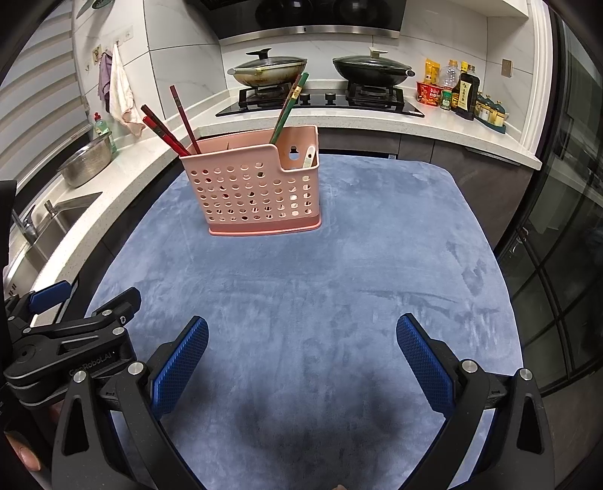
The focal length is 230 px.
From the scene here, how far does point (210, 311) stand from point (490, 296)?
38.8cm

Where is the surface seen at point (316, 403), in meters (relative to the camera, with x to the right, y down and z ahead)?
(0.013, 0.150, 0.200)

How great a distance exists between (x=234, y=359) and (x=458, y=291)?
29.8 centimetres

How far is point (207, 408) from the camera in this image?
196 mm

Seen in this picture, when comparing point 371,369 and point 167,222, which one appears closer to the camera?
point 371,369

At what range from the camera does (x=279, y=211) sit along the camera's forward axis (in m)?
0.332

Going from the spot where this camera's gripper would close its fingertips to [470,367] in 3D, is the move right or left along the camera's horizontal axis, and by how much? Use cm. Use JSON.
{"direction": "right", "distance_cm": 5.7}

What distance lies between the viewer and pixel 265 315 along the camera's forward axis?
270 mm

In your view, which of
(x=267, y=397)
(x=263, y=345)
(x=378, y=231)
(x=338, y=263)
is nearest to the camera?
(x=267, y=397)

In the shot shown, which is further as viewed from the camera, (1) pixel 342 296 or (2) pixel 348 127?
(2) pixel 348 127

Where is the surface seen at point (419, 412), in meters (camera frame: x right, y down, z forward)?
(0.120, 0.164, 0.177)

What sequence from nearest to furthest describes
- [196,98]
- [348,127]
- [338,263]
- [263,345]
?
1. [263,345]
2. [338,263]
3. [348,127]
4. [196,98]

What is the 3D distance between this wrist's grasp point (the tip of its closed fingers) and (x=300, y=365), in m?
0.129

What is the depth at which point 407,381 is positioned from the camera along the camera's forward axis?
0.666ft

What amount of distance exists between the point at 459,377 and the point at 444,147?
0.795m

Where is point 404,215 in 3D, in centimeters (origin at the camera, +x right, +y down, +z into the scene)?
(17.4, -6.5, 36.9)

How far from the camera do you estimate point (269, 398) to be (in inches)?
8.12

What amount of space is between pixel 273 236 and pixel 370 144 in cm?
51.7

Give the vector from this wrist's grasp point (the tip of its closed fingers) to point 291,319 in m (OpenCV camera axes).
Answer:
(-0.015, 0.040, 0.136)

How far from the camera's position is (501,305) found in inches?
9.43

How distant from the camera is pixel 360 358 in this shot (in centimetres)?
22.8

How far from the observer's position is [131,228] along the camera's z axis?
466 mm

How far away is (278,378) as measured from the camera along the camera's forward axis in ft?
0.722

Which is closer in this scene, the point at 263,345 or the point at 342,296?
the point at 263,345

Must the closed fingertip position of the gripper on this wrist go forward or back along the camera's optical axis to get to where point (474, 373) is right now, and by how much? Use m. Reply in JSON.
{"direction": "back", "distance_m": 0.075}

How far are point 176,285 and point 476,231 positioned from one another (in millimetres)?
507

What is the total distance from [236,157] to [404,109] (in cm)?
72.2
